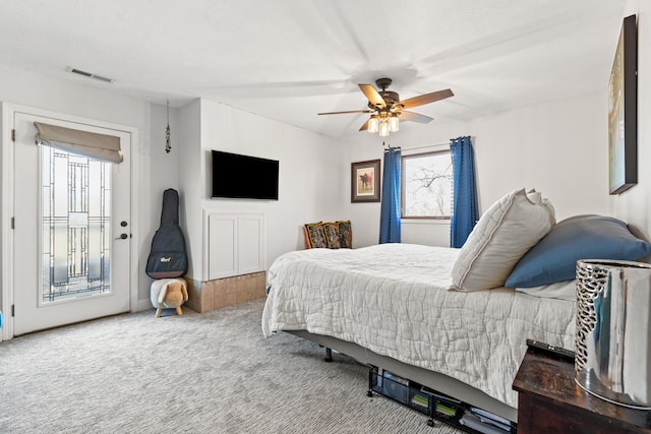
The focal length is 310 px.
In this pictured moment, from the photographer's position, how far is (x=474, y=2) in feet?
6.69

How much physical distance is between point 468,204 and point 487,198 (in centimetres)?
27

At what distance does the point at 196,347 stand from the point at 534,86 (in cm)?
427

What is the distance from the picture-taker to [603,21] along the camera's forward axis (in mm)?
2209

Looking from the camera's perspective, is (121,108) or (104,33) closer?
(104,33)

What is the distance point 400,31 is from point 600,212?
10.2ft

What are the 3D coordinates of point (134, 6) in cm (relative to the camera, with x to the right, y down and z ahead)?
(-128, -141, 209)

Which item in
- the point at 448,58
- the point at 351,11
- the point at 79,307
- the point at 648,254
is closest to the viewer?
the point at 648,254

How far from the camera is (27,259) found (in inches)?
121

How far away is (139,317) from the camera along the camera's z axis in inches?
140

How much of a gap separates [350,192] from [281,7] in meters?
3.90

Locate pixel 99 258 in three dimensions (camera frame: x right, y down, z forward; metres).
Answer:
(-2.56, 0.47, 3.54)

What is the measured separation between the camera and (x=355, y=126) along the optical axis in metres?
4.96

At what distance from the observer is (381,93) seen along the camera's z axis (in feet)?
10.4

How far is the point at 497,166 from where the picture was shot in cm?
420

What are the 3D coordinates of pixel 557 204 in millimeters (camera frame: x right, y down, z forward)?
(2823, -148, 3799)

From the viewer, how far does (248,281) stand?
426 cm

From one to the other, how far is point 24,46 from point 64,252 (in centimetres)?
194

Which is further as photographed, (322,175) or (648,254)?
(322,175)

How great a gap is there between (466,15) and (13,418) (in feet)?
12.3

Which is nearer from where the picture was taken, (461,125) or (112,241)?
(112,241)

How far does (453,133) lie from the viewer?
15.0ft

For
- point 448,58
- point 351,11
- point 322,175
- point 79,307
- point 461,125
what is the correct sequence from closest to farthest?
point 351,11, point 448,58, point 79,307, point 461,125, point 322,175
